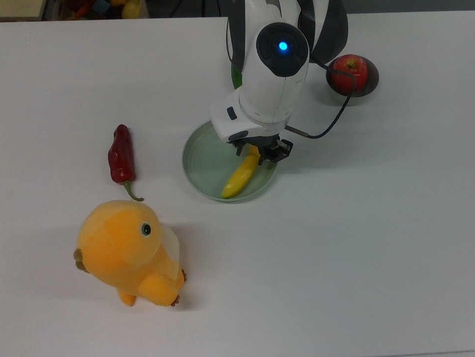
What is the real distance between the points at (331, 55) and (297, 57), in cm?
11.8
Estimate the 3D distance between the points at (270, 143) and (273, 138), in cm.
1.9
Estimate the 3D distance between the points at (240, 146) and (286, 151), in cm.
9.1
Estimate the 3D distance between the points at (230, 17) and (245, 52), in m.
0.063
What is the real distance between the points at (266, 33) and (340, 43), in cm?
14.3
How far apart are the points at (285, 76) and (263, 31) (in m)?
0.063
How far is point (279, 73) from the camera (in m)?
0.561
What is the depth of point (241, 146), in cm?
82.1
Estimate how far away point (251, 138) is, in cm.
73.4
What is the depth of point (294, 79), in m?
0.573
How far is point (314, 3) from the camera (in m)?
0.636
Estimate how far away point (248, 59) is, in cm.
58.0
